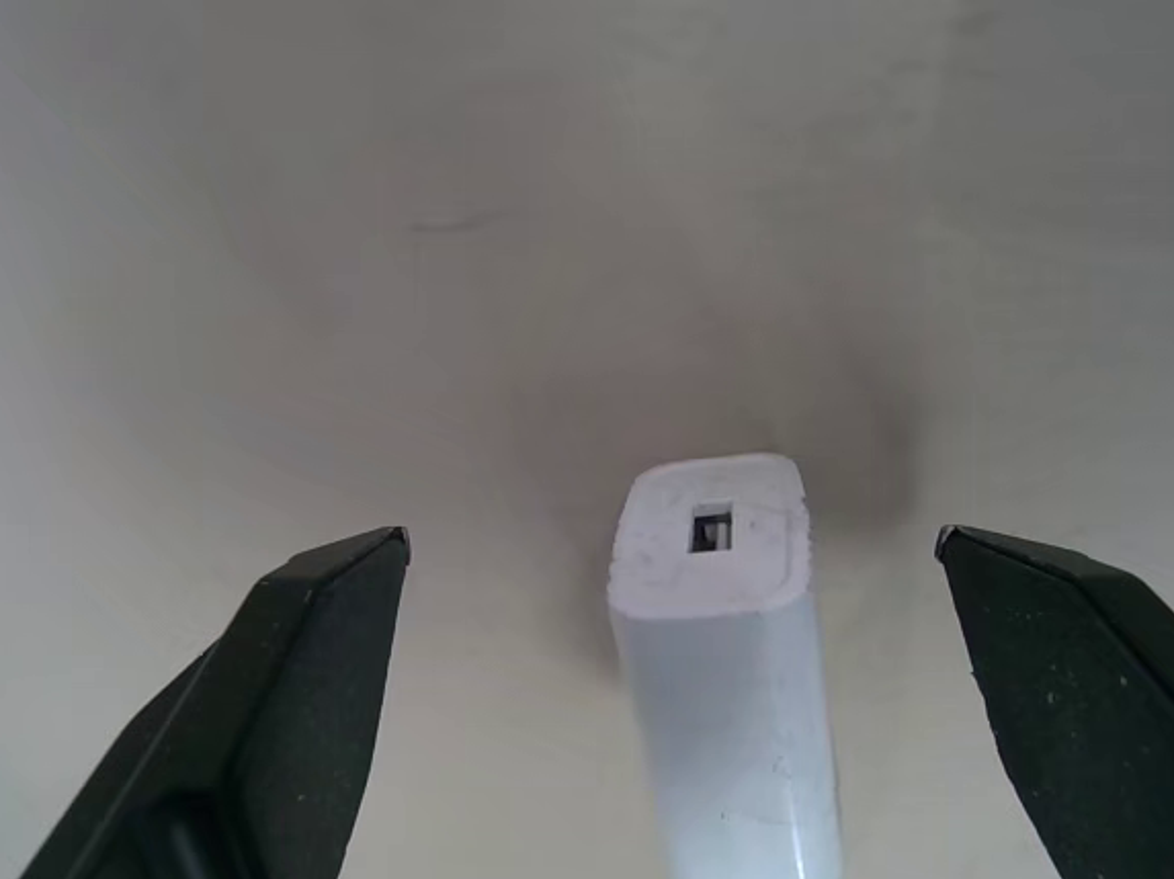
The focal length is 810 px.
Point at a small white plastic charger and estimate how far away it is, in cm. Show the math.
Location: (724, 679)
Edges: (631, 696), (823, 676)
Apparent size = √((823 − 631)² + (696 − 676)²) = 193 px
Real size ≈ 2.3 cm
Depth = focal length × real size ÷ apparent size = 810 × 2.3 ÷ 193 = 9.7 cm
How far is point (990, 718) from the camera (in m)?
0.09
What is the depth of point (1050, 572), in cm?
7.9
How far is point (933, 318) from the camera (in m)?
0.10
